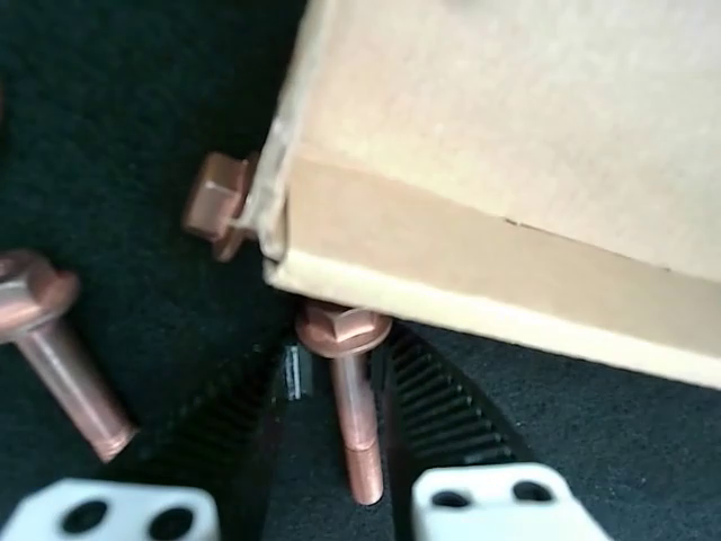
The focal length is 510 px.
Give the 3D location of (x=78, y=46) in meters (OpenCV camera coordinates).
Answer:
(-0.050, -0.039, 0.095)

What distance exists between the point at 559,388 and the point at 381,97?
96 millimetres

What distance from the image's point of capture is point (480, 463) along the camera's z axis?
0.082 m

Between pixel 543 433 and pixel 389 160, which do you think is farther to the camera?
pixel 543 433

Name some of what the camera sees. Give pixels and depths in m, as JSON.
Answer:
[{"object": "copper bolt", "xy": [350, 418], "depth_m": 0.125}, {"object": "cardboard box", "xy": [507, 147], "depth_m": 0.111}]

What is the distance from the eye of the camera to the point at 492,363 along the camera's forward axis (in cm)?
13.9

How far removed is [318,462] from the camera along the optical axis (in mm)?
146

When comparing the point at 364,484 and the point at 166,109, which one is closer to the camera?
the point at 166,109

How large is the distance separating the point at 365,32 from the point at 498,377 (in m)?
0.095

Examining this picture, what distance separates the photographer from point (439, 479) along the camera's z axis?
0.077m

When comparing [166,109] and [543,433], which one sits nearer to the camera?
[166,109]

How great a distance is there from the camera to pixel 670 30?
0.102m

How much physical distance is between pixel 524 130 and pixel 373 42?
3.7 centimetres

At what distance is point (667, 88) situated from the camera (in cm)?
10.8

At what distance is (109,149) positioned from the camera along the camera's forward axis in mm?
103

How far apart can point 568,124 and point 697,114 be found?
0.029 metres

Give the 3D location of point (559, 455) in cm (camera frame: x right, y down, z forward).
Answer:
(6.3, 5.9, 15.5)

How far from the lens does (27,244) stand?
10.9cm
